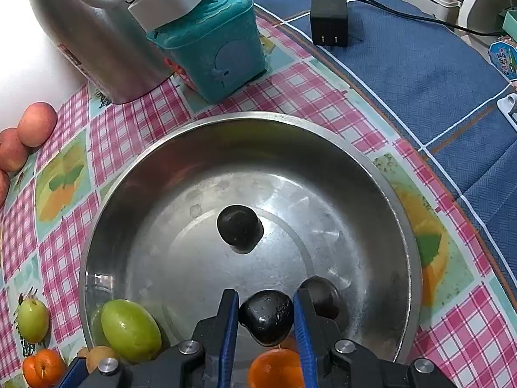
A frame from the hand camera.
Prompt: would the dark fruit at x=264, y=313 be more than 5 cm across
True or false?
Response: false

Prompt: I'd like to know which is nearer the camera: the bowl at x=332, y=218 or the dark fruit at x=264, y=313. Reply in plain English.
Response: From the camera's viewpoint, the closer of the bowl at x=332, y=218 and the dark fruit at x=264, y=313 is the dark fruit.

